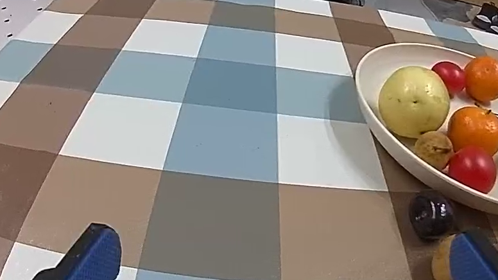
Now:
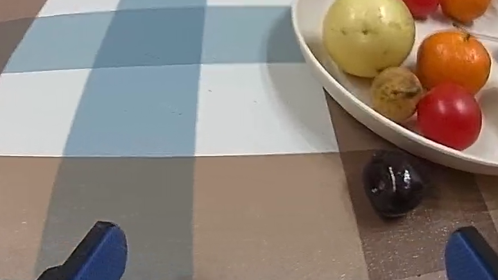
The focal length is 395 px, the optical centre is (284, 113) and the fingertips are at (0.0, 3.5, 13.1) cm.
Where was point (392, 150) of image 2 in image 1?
[429, 192]
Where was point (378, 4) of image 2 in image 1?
[426, 81]
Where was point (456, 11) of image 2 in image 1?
[477, 93]
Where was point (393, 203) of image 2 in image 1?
[431, 228]
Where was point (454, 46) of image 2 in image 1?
[478, 118]
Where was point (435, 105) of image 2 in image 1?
[462, 160]
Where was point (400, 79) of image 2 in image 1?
[438, 140]
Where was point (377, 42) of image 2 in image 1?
[422, 110]
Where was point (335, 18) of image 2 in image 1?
[392, 89]
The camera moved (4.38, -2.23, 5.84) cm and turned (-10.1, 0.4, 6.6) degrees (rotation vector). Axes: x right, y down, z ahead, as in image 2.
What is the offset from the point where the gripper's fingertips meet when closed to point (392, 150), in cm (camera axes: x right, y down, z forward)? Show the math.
In image 1: (429, 192)
Lens distortion: large, but it mostly cancels out here
With the camera's turn undone = (429, 192) rotated by (10.1, -0.4, -6.6) degrees = (428, 105)
Shift in y = 105 − 150 = -45 px
Pixels from centre = 105 − 113 = -8 px
Depth = (focal length × move down − pixels from centre × move ahead) ÷ shift = (395 × (-2.23) − (-8) × 5.84) ÷ (-45) = (-880.85 − (-46.72)) ÷ (-45) = -834.13 ÷ (-45) = 18.5 cm
Right of the camera ≈ 5.2 cm
Down from the camera ≈ 1.8 cm
Offset = (right, down, depth) − fingertips = (5.2, 1.8, 18.5) − (0.0, 3.5, 13.1) = (5.2, -1.7, 5.4) cm
Between the fingers? no
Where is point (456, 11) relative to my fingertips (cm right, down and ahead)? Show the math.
In image 1: (477, 93)
Lens distortion: too large to triangulate
Depth ≈ 31.1 cm
Right of the camera ≈ 14.9 cm
Down from the camera ≈ -8.8 cm
Offset = (right, down, depth) − fingertips = (14.9, -8.8, 31.1) − (0.0, 3.5, 13.1) = (14.9, -12.3, 18.0) cm
Between the fingers? no
